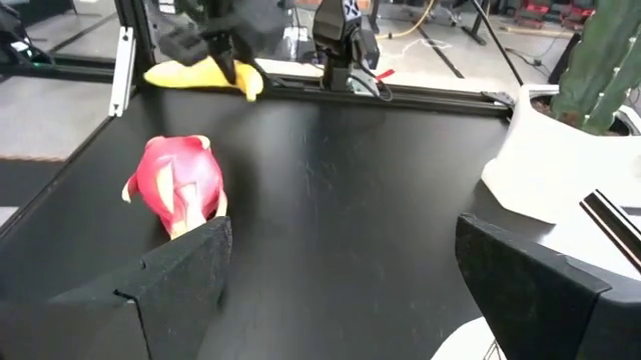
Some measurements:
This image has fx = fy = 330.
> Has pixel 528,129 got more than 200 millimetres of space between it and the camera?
yes
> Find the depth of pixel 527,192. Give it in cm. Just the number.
41.9
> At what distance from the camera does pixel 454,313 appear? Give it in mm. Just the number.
320
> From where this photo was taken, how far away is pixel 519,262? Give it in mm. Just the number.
76
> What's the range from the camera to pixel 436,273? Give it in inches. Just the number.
13.9
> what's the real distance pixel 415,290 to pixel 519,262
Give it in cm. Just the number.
28.1
